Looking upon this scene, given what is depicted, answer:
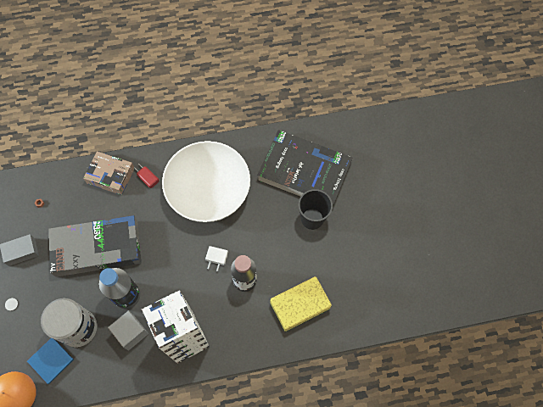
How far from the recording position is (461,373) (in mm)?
2011

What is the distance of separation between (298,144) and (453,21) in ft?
5.32

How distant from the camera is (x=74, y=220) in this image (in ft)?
4.05

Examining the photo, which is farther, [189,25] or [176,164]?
[189,25]

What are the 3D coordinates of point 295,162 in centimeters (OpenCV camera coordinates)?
(5.2, -8.9, 126.0)

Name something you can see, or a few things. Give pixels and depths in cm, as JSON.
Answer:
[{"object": "block", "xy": [128, 331], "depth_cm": 110.4}, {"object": "bowl", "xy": [206, 181], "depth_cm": 126.8}]

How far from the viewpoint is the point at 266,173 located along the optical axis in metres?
1.25

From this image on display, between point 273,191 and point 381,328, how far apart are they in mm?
363

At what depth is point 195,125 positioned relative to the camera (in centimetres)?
235.3

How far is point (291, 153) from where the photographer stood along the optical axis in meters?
1.27

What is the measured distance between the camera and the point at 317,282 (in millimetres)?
1157

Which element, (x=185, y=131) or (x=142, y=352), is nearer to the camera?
(x=142, y=352)

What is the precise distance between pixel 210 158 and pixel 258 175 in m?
0.11

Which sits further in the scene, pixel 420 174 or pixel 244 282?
pixel 420 174

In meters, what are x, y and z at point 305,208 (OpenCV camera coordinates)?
(0.072, 0.010, 1.233)

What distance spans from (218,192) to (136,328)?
0.33 meters

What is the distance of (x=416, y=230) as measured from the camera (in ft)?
4.06

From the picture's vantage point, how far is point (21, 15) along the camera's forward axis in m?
2.54
